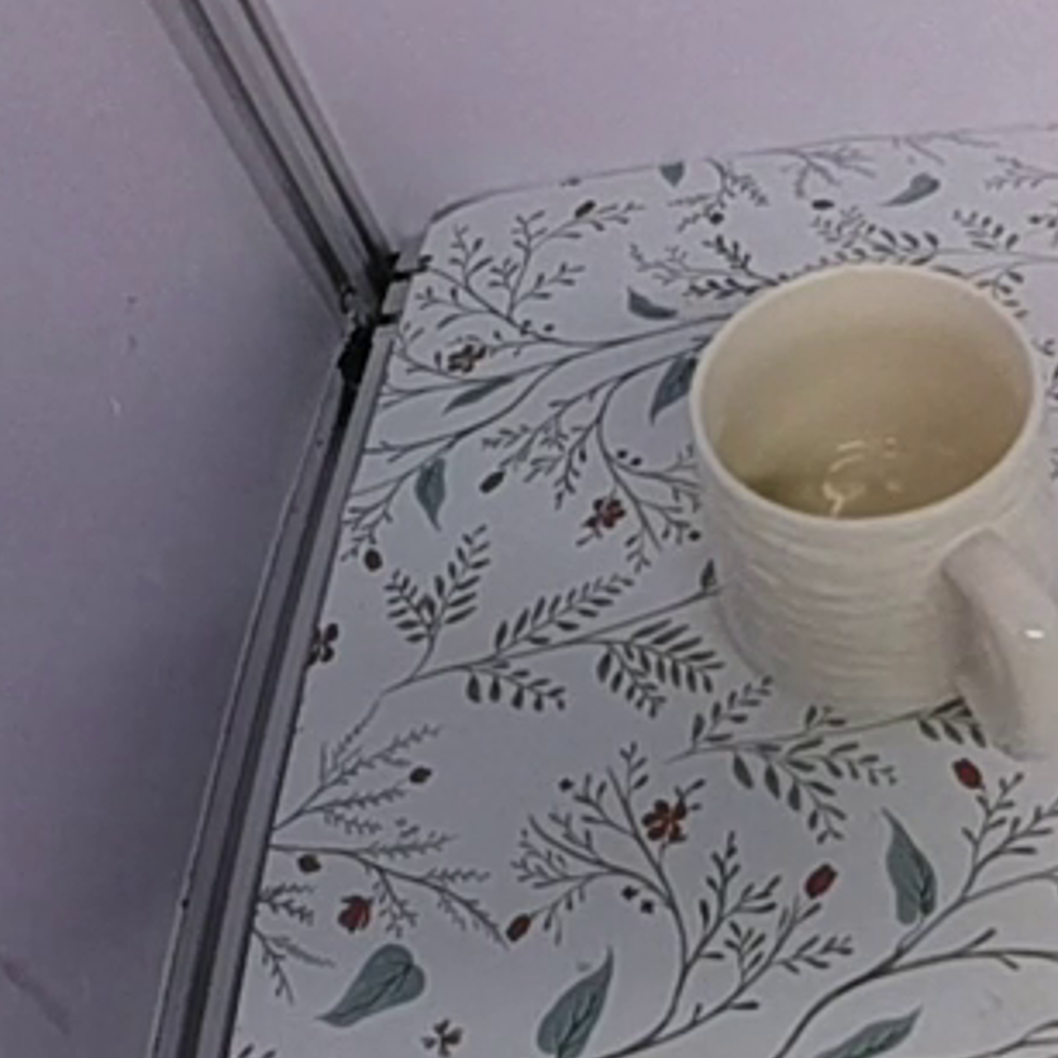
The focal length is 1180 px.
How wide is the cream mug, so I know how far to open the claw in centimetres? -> 8.6 cm
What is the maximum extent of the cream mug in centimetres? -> 12.2 cm
